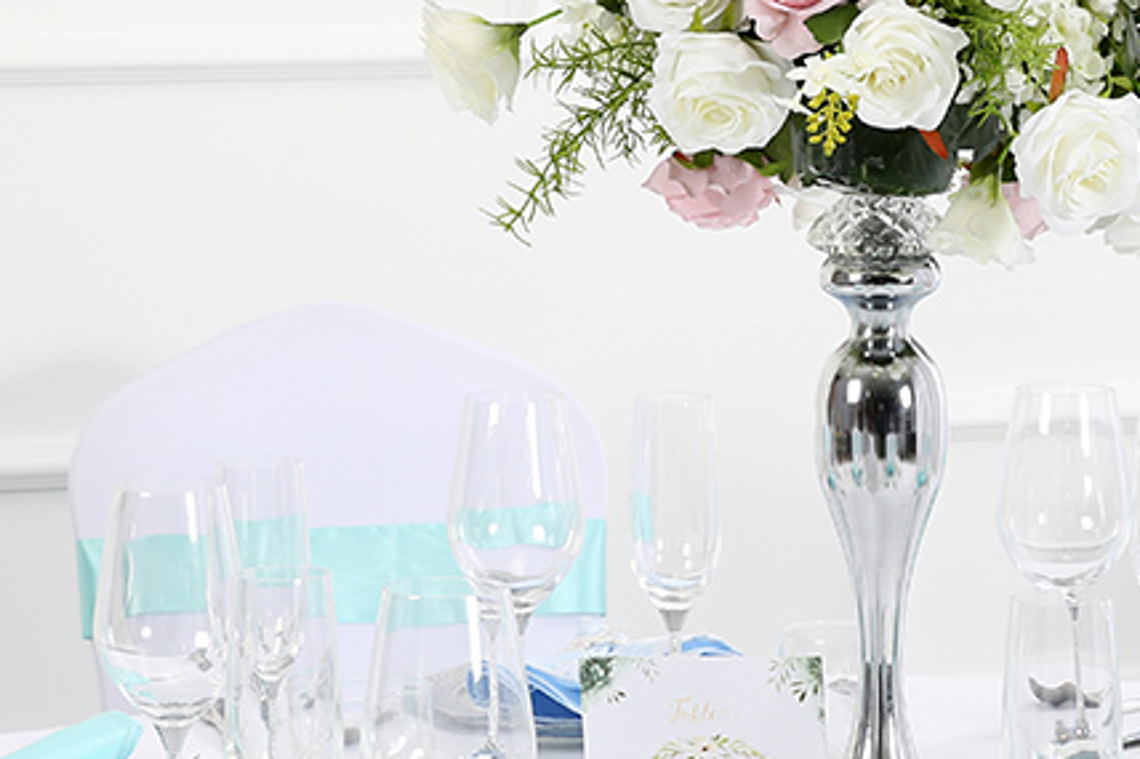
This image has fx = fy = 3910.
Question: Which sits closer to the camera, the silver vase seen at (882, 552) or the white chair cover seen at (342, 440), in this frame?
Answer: silver vase

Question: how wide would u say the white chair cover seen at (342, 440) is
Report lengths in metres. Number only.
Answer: 0.395

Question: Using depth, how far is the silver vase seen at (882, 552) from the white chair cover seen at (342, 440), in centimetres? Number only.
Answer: 100.0

